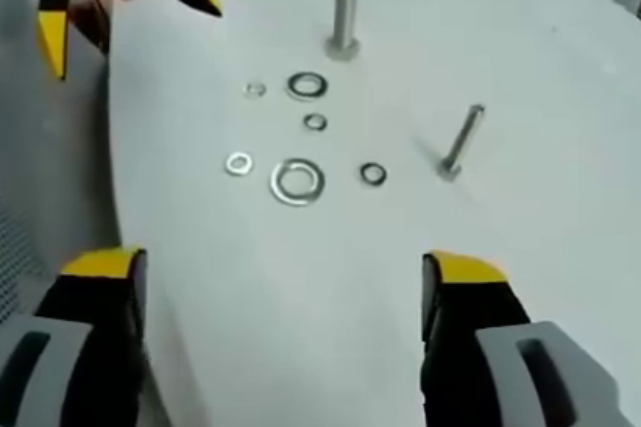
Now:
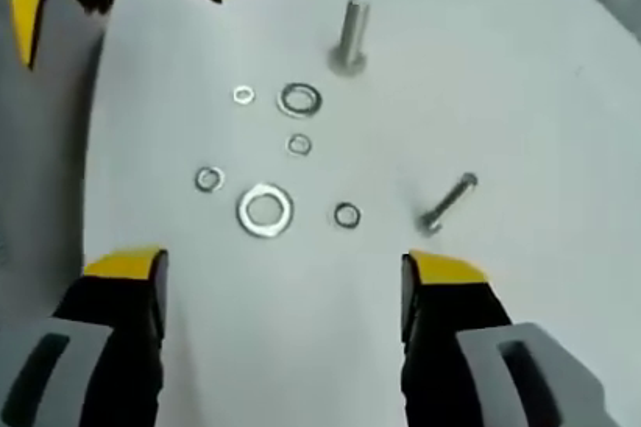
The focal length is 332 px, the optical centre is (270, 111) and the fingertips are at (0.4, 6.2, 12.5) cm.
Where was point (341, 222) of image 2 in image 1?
[369, 180]
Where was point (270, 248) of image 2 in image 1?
[308, 213]
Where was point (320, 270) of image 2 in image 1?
[359, 225]
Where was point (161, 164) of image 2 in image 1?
[189, 159]
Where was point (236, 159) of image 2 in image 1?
[259, 144]
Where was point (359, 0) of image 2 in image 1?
out of view
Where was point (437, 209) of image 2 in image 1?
[453, 152]
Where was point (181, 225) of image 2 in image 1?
[219, 207]
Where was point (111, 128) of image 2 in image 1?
[133, 137]
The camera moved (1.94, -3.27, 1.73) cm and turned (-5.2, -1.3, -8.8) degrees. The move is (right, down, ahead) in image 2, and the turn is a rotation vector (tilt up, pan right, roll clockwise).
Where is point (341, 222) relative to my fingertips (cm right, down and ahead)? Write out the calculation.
Match in image 1: (369, 180)
Lens distortion: small
Without the rotation = (369, 180) rotated by (5.2, 1.3, 8.8) degrees = (366, 164)
Parallax in y = 164 - 222 = -58 px
Pixels from centre = 164 - 111 = 53 px
Depth = (focal length · move down - pixels from centre · move ahead) / parallax = (332 · (-3.27) - 53 · 1.73) / (-58) = (-1085.64 - 91.69) / (-58) = -1177.33 / (-58) = 20.3 cm
Right of the camera ≈ 4.6 cm
Down from the camera ≈ 7.2 cm
From the fingertips = (right, down, depth) - fingertips = (4.6, 7.2, 20.3) - (0.4, 6.2, 12.5) = (4.2, 1.0, 7.8) cm
Between the fingers? no
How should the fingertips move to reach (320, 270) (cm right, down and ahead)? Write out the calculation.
Match in image 1: (359, 225)
Lens distortion: too large to triangulate
Depth by eye ≈ 17.5 cm
Right of the camera ≈ 2.9 cm
Down from the camera ≈ 9.2 cm
From the fingertips = (right, down, depth) - fingertips = (2.9, 9.2, 17.5) - (0.4, 6.2, 12.5) = (2.5, 3.0, 5.0) cm
Between the fingers? no
